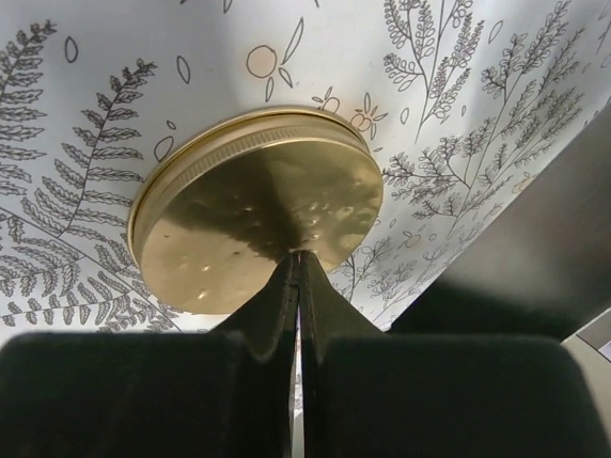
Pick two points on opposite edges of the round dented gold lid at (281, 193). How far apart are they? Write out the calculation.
Actual size ≈ 7.5 cm
Edge pixels: (134, 256), (370, 156)
Size in the image = √((370 - 134)² + (256 - 156)²) = 256 px
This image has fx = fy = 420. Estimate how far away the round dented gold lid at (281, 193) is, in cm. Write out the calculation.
Depth = focal length · actual size / size in the image = 420 · 7.5 / 256 = 12.3 cm
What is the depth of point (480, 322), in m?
0.103
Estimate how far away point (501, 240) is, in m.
0.101
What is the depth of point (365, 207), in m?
0.146
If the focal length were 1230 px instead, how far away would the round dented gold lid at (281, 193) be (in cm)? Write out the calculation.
Depth = focal length · actual size / size in the image = 1230 · 7.5 / 256 = 36.0 cm
